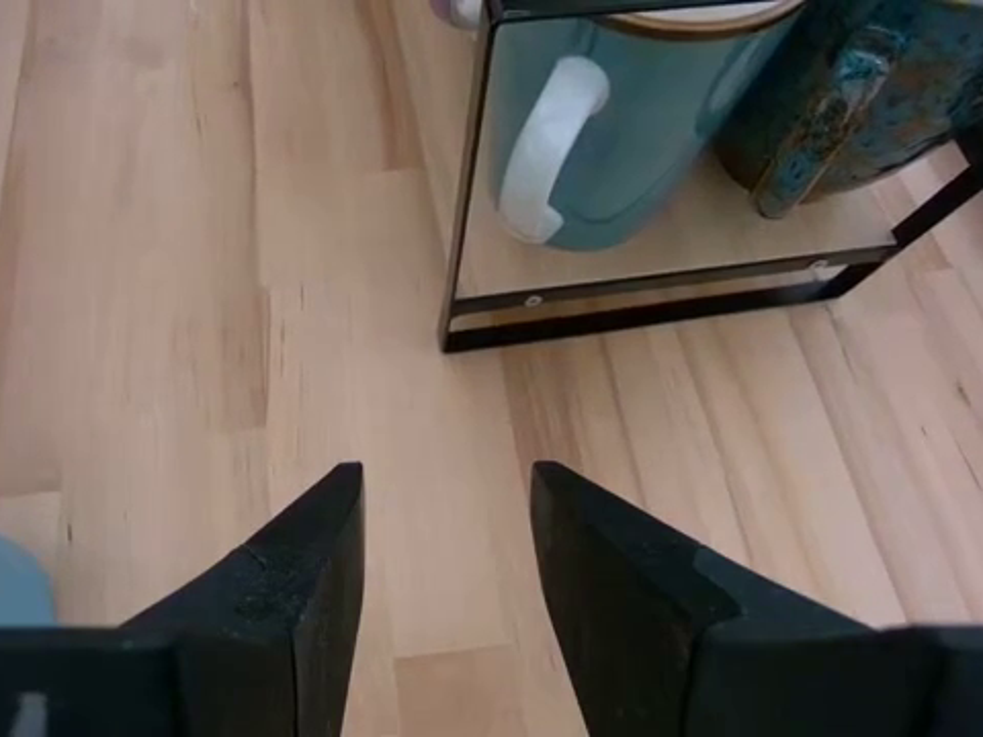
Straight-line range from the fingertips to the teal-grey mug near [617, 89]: 15 cm.
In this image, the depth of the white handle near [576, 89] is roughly 19 cm.
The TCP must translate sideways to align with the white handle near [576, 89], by 4 cm right.
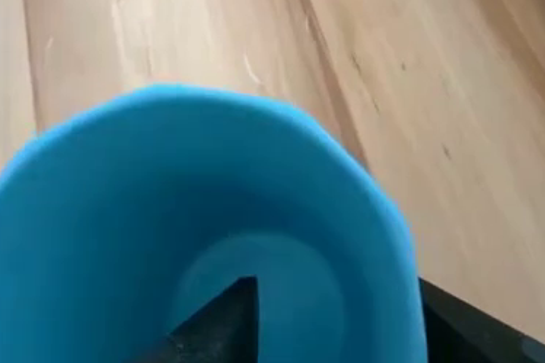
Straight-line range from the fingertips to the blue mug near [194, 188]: 4 cm.
